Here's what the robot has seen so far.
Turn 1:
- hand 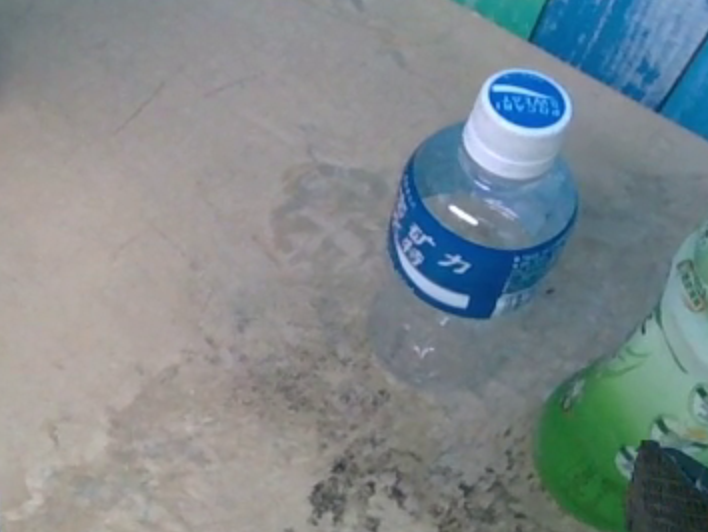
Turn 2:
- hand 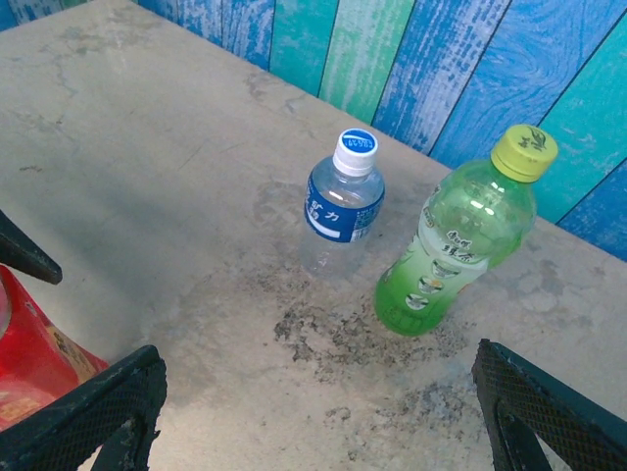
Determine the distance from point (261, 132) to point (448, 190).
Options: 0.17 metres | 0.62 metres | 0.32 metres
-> 0.32 metres
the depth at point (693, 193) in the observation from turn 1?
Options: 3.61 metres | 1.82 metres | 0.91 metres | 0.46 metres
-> 0.46 metres
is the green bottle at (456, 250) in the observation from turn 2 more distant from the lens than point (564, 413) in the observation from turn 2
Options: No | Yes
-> Yes
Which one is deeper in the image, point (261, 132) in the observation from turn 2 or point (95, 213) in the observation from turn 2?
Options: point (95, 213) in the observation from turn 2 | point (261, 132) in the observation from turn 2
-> point (261, 132) in the observation from turn 2
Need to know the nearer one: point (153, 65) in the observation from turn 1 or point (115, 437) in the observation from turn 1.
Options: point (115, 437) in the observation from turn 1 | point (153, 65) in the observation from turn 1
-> point (115, 437) in the observation from turn 1
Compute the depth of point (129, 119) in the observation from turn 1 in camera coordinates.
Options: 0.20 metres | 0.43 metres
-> 0.43 metres
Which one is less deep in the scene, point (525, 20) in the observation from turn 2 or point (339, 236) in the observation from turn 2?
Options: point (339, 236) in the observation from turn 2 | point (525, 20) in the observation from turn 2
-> point (339, 236) in the observation from turn 2
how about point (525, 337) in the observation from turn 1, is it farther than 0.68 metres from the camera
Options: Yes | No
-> No
